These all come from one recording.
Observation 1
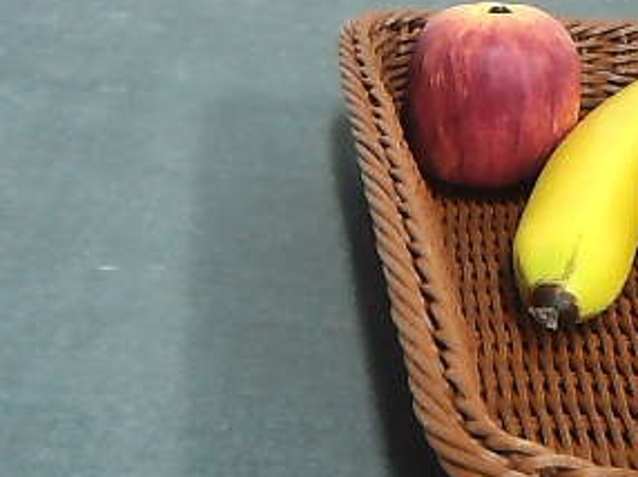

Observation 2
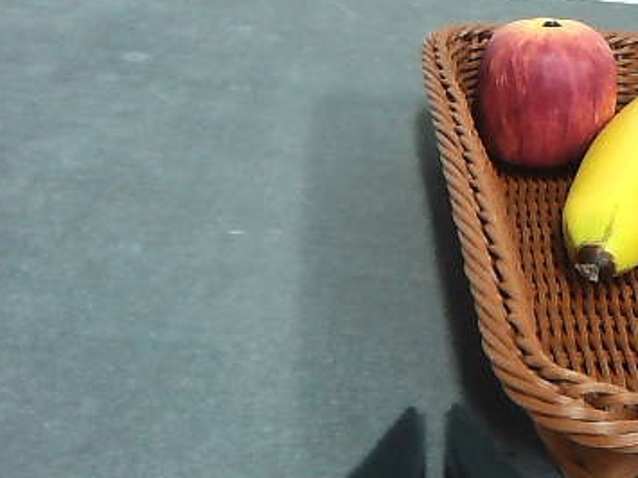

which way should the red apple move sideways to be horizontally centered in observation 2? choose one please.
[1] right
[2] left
2
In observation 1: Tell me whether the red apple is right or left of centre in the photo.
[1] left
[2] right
2
